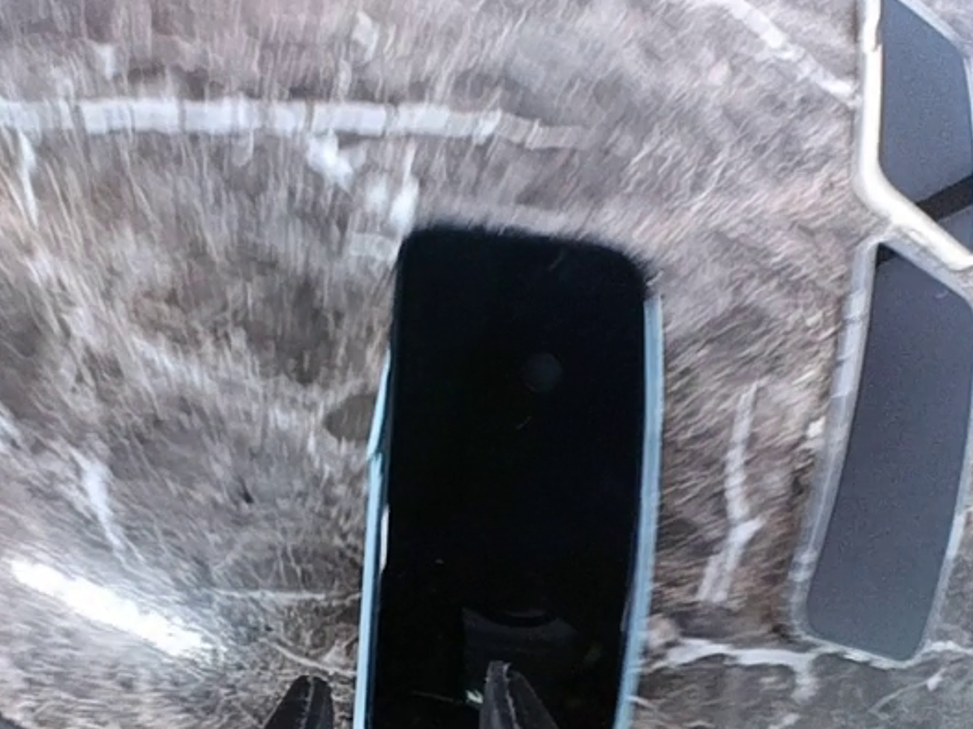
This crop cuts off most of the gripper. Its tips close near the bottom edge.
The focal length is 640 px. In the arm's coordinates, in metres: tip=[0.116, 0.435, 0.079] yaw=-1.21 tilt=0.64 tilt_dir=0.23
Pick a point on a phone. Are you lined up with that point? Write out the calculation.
Phone: at (517, 433)
Going straight down, the gripper lands at: (387, 630)
Gap right in the image ≈ 0.033 m
Gap up in the image ≈ 0.050 m
Image right, in the arm's axes = (cos(yaw), sin(yaw)) = (cos(-1.21), sin(-1.21)) = (0.353, -0.936)
Image up, in the arm's axes = (-sin(yaw), cos(yaw)) = (0.936, 0.353)
Move = gap right * image right + gap up * image up = 0.033 * (0.353, -0.936) + 0.050 * (0.936, 0.353) = (0.058, -0.013) m
Goal = tip + move = (0.116, 0.435) + (0.058, -0.013) = (0.174, 0.422) m
Length of the move = sqrt(0.058^2 + (-0.013)^2) = 0.059 m
Lined up (within 0.02 m)? 0.059 >= 0.02, so no
